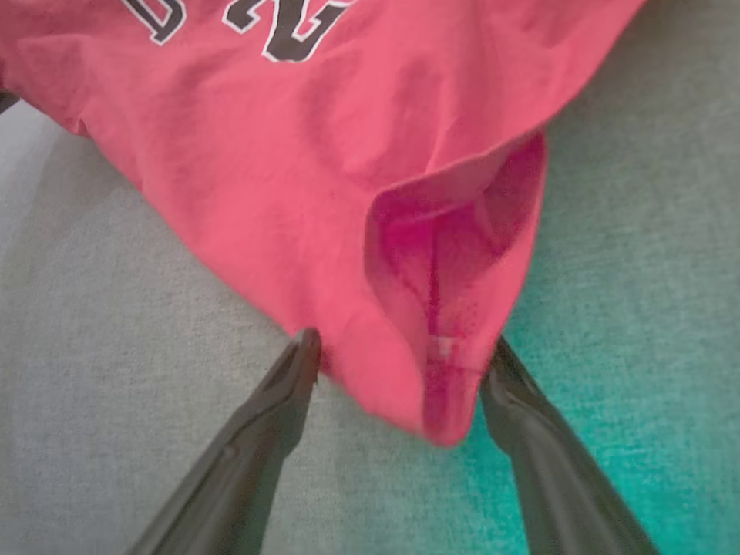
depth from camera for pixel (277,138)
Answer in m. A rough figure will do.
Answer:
0.15 m.
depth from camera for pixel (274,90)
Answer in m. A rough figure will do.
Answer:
0.16 m.
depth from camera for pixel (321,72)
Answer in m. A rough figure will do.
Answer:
0.15 m.
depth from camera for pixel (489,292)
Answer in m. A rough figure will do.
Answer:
0.10 m.
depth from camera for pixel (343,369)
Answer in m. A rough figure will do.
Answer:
0.11 m.
